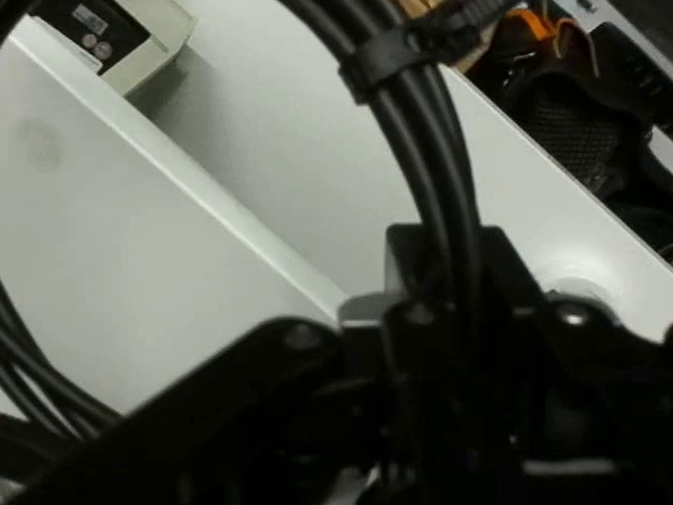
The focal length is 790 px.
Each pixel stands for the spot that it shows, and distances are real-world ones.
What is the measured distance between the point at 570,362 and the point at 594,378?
11 mm

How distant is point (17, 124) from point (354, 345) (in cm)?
21.1

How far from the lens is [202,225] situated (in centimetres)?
28.4

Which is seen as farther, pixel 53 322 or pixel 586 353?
pixel 53 322

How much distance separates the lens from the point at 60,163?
11.41 inches

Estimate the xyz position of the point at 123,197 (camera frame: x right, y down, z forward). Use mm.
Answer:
(-78, -20, 288)

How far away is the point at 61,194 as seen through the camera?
0.970 feet

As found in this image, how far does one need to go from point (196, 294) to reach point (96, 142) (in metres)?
0.065

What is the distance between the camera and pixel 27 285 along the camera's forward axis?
32.0 cm

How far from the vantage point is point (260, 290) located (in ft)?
0.946

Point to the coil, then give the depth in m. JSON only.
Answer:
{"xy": [423, 143], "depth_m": 0.147}

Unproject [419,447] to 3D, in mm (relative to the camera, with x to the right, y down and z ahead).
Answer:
(10, 22, 91)

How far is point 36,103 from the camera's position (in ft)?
0.926

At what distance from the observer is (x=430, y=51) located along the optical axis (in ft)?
0.472

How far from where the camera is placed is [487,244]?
0.164 meters

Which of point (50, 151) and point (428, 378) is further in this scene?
point (50, 151)

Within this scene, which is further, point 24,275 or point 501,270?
point 24,275

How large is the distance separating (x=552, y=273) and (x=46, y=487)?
0.601 metres
